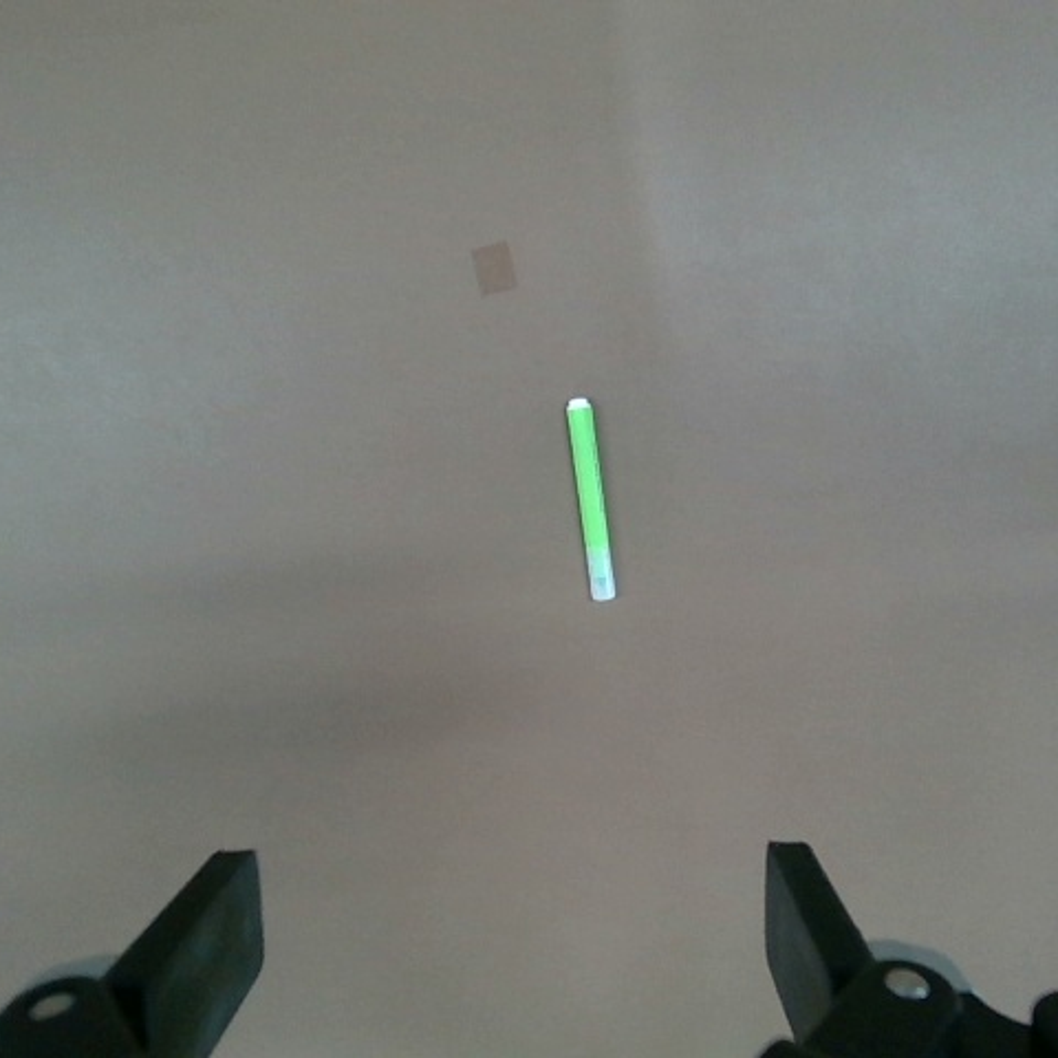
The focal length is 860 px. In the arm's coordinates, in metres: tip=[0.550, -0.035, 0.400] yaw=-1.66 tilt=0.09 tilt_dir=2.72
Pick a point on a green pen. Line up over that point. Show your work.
Green pen: pixel (580, 413)
Going straight down, the gripper lands at: (574, 523)
Error right in the image ≈ 0.006 m
Error up in the image ≈ 0.072 m
Image right, in the arm's axes = (cos(yaw), sin(yaw)) = (cos(-1.66), sin(-1.66)) = (-0.089, -0.996)
Image up, in the arm's axes = (-sin(yaw), cos(yaw)) = (0.996, -0.089)
Move = error right × image right + error up × image up = 0.006 × (-0.089, -0.996) + 0.072 × (0.996, -0.089) = (0.071, -0.012) m
Goal = tip + move = (0.550, -0.035) + (0.071, -0.012) = (0.621, -0.047) m
Distance to move = √(0.071² + (-0.012)²) = 0.072 m
Lined up to begin with (within 0.02 m)? 0.072 ≥ 0.02, so no
